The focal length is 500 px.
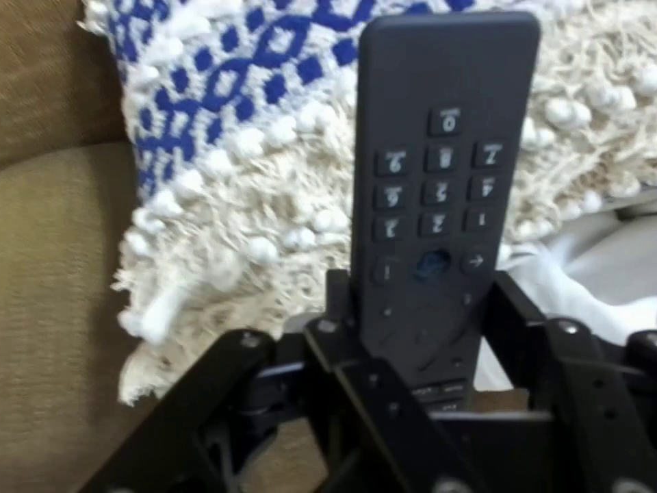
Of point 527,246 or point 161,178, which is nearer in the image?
point 527,246

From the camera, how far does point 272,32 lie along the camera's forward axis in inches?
11.81

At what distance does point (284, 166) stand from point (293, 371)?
0.159 meters

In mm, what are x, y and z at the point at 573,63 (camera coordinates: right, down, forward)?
(113, -84, 234)

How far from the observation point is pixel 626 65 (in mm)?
233

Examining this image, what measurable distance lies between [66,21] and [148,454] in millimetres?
561

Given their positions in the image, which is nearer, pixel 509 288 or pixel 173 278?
pixel 509 288

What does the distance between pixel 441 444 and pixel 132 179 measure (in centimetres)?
51.9

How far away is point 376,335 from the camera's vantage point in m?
0.152

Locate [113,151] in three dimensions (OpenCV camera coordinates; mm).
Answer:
(-245, -108, 570)

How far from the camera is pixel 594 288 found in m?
0.293

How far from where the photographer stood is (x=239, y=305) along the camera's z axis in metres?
0.276

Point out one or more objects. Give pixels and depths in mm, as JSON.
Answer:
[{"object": "blue cushion", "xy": [264, 222], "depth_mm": 262}]

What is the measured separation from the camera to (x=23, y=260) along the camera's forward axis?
1.545ft

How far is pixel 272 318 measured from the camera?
0.883 ft

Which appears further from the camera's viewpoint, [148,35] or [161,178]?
[148,35]

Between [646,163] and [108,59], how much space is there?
0.519 m

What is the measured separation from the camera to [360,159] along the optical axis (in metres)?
0.127
